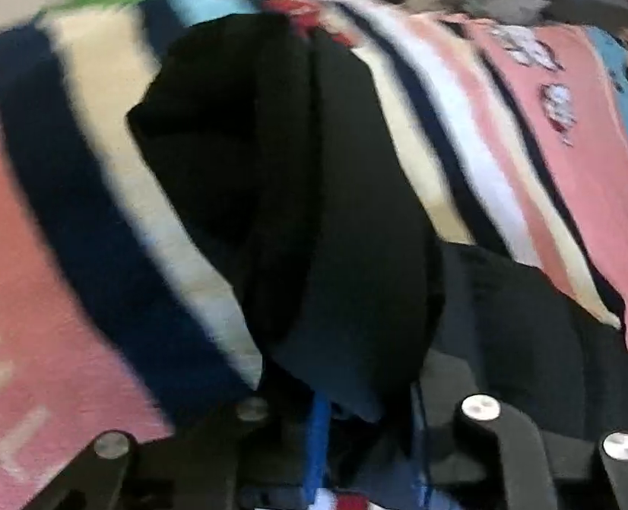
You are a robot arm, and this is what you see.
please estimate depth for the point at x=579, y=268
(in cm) 44.5 centimeters.
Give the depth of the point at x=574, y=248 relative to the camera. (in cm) 45.2 centimeters.
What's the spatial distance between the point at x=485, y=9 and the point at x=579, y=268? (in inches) 39.9 inches.
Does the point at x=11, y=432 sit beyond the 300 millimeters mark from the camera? No.
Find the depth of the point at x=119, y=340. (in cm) 15.6 centimeters.
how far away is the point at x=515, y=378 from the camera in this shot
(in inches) 9.7 inches.
